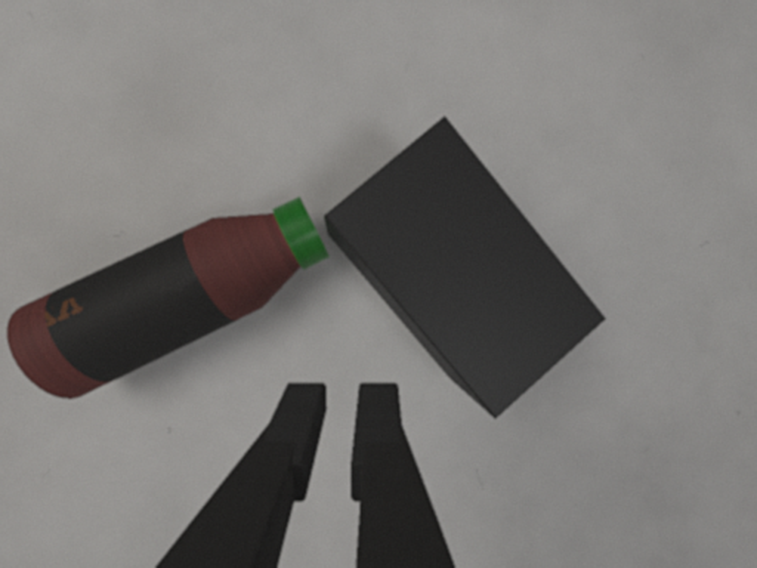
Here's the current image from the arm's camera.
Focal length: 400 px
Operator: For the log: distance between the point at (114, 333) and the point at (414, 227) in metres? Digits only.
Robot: 0.120
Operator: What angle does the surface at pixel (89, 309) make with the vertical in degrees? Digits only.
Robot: 75
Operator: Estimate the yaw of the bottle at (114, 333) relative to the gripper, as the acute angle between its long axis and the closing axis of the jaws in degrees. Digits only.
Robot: 26
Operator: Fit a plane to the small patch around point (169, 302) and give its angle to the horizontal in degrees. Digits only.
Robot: 13
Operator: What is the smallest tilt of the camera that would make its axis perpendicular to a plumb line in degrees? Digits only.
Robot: 84
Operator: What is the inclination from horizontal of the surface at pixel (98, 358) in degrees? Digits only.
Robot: 34
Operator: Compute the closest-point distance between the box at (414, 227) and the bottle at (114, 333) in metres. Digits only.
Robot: 0.004
